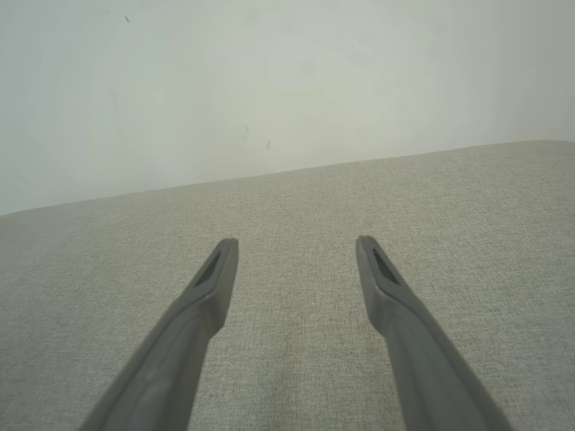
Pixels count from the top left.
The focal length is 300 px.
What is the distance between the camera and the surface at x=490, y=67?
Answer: 478 millimeters.
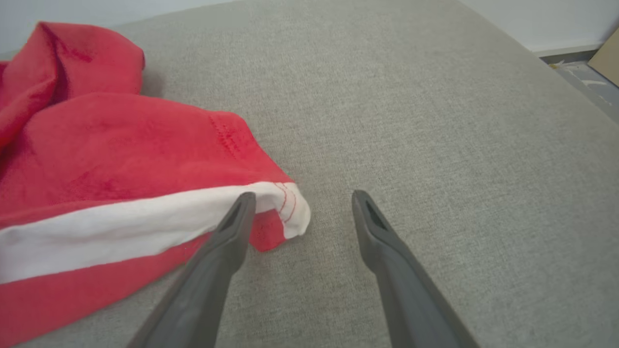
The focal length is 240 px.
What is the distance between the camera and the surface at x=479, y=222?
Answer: 134 millimeters.
